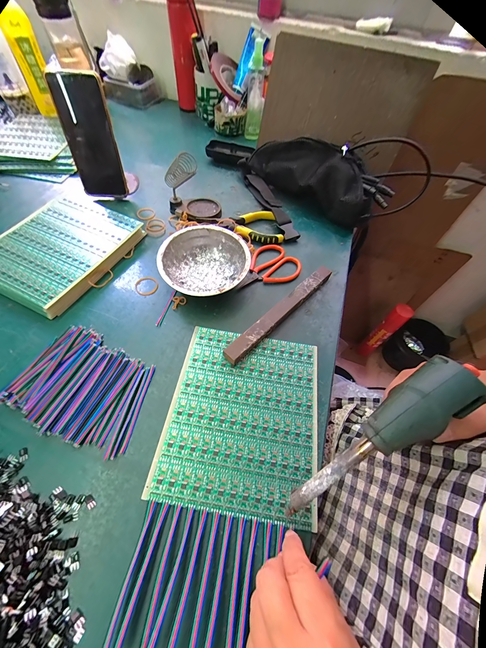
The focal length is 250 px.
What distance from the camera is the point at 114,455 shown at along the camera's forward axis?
0.250 m

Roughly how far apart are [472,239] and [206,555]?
96.8cm

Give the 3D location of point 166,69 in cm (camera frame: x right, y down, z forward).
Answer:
(-21.9, -72.8, 71.1)

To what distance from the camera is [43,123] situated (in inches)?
23.14

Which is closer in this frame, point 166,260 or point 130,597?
point 130,597

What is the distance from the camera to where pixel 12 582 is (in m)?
0.192

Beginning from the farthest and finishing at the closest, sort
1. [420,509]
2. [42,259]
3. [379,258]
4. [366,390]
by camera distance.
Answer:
1. [379,258]
2. [366,390]
3. [42,259]
4. [420,509]

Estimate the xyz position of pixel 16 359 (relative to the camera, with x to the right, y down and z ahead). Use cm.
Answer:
(-27.3, 4.2, 29.9)

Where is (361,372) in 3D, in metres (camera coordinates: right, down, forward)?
(0.526, 0.216, 1.105)

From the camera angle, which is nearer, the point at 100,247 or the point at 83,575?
the point at 83,575

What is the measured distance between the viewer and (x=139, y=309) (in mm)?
348

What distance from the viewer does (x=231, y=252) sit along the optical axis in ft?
1.284

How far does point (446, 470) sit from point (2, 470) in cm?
39.4

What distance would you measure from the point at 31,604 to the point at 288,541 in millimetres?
201

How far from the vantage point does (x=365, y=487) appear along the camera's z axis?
251mm

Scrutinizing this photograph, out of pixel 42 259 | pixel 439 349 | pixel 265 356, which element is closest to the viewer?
pixel 265 356

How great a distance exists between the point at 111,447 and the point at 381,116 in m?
0.747

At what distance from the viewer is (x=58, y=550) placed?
0.209 metres

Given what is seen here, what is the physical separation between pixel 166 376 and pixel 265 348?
0.424 ft

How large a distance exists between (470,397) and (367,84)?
0.574 m

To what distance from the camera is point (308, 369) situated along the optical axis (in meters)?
0.314

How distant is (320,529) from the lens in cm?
26.1

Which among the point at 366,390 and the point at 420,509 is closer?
the point at 420,509
